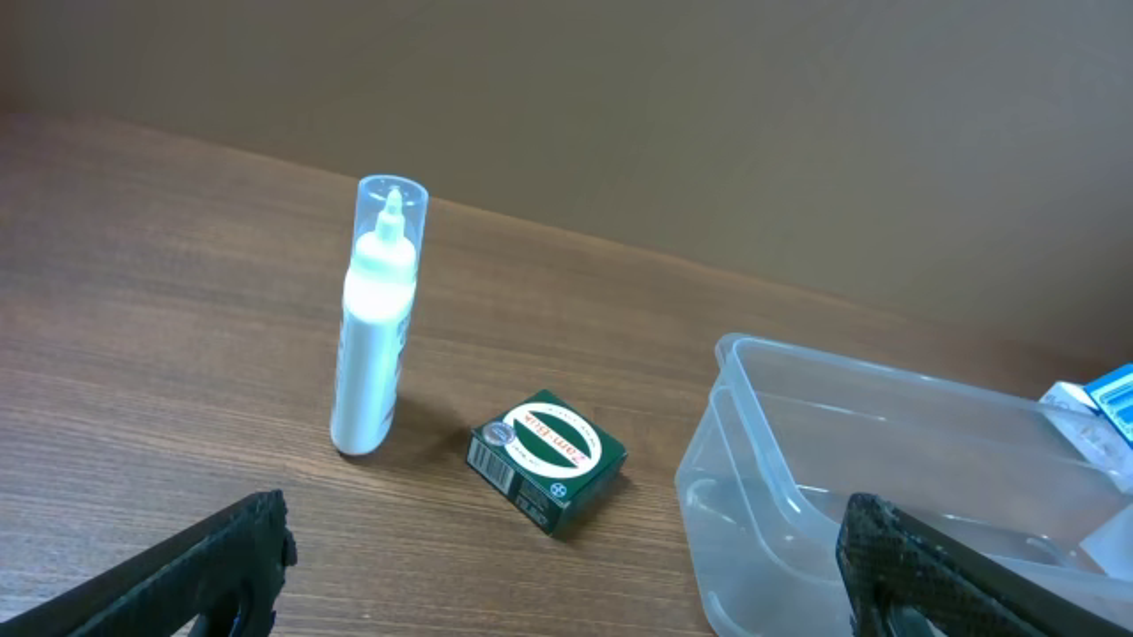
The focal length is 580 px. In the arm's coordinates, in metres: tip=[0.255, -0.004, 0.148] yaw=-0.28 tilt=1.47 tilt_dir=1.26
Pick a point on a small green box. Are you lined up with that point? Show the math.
Small green box: pixel (544, 457)
Going straight down, the gripper lands: below the picture
Error right in the picture ≈ 0.027 m
Error up in the picture ≈ 0.151 m
Picture right, in the arm's axes = (cos(yaw), sin(yaw)) = (cos(-0.28), sin(-0.28)) = (0.961, -0.276)
Picture up, in the arm's axes = (-sin(yaw), cos(yaw)) = (0.276, 0.961)
Move = error right × picture right + error up × picture up = 0.027 × (0.961, -0.276) + 0.151 × (0.276, 0.961) = (0.068, 0.138) m
New position = tip + move = (0.255, -0.004) + (0.068, 0.138) = (0.323, 0.134) m
Distance to move = √(0.068² + 0.138²) = 0.154 m
Lined up (within 0.02 m)? 0.154 ≥ 0.02, so no
